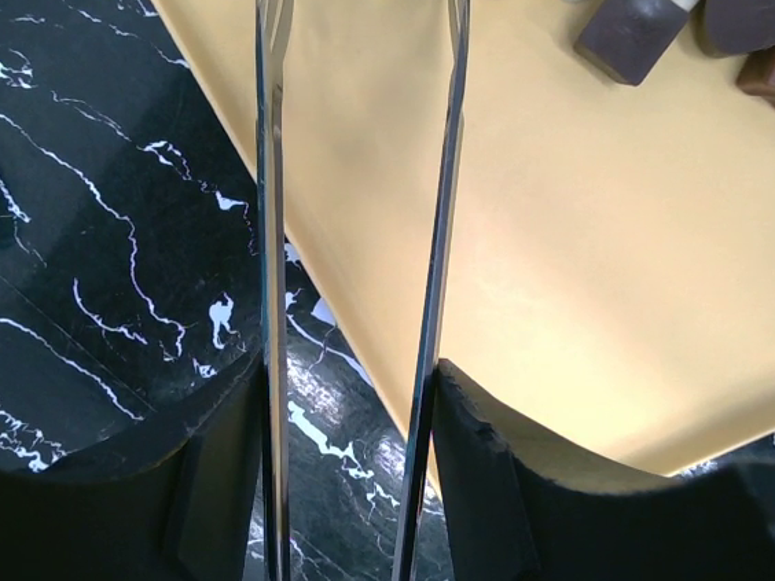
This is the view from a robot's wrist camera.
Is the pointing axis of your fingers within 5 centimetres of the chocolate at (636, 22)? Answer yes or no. No
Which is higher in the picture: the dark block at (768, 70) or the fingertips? The dark block at (768, 70)
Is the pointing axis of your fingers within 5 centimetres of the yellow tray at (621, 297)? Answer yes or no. No
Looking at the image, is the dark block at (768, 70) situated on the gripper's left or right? Right
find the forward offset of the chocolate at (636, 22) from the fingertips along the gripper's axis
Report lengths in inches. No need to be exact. Approximately 4 inches
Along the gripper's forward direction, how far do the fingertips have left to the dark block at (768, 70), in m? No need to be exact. Approximately 0.09 metres
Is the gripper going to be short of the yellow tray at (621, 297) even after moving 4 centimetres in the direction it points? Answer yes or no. Yes
